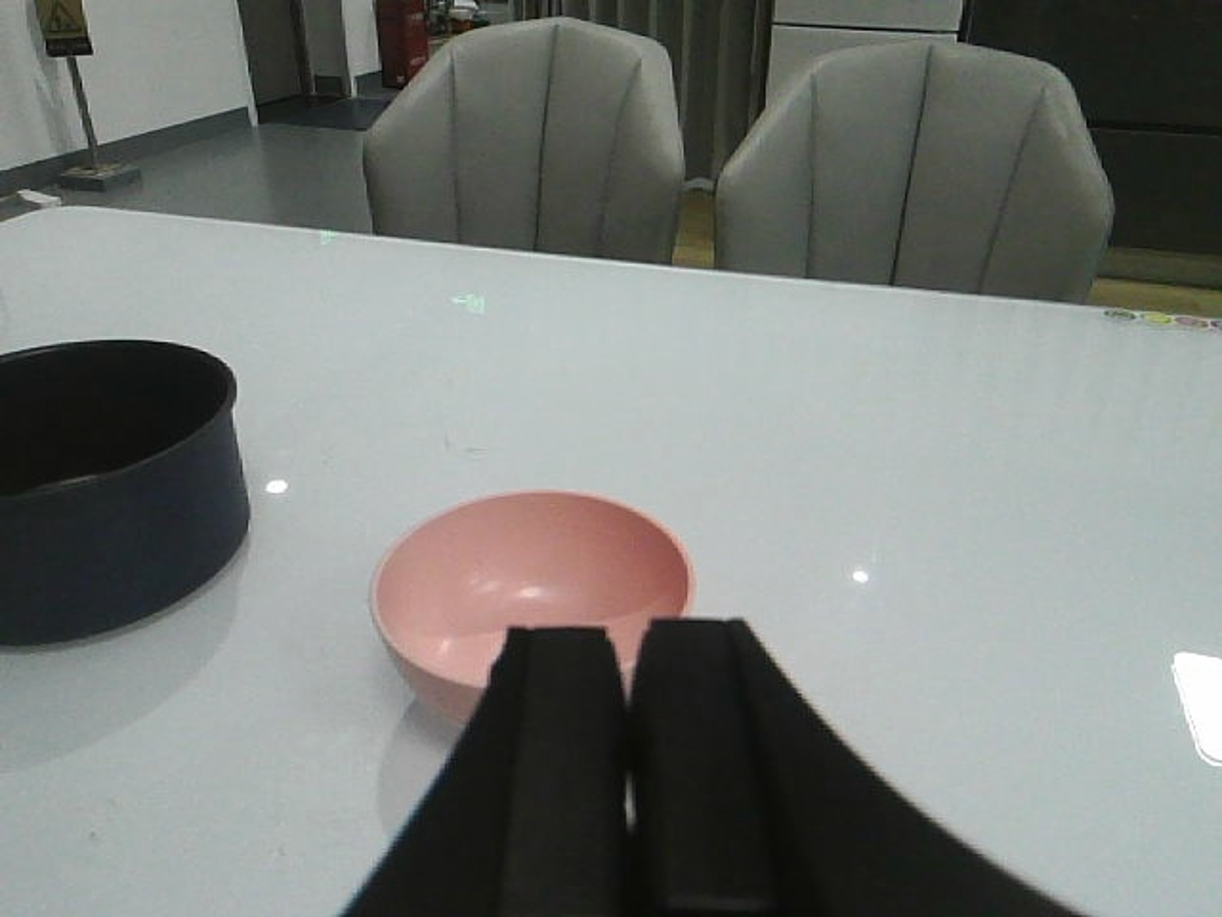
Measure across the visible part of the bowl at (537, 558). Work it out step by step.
True size ≈ 13.3 cm
Edges: (383, 634), (683, 551)
Size in pixels = √((683 − 383)² + (634 − 551)²) = 311 px
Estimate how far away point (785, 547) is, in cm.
50.7
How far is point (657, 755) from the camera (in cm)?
9.4
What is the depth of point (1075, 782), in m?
0.37
